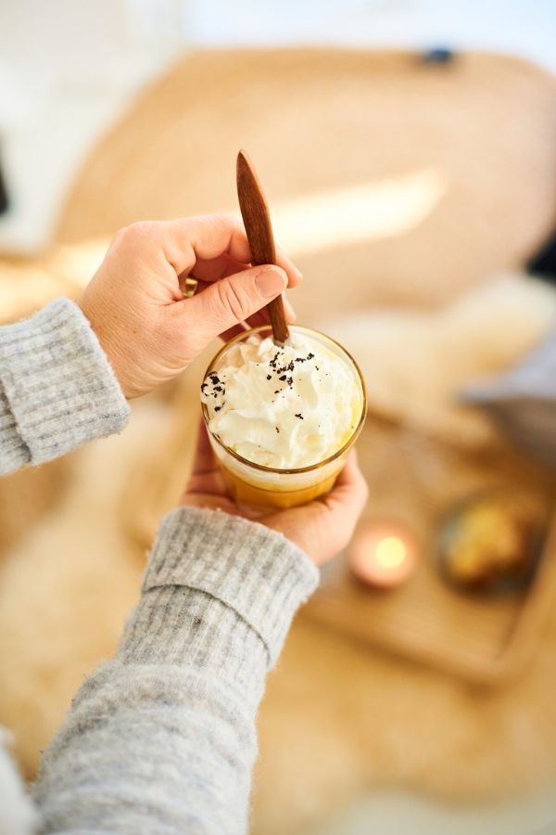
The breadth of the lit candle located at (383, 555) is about 5.4 cm.
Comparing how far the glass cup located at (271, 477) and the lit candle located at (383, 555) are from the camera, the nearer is the glass cup.
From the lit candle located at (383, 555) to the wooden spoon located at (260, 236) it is 32.4 cm.
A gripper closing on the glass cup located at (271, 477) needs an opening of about 7.8 cm.
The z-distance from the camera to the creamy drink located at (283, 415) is 43.1 cm.
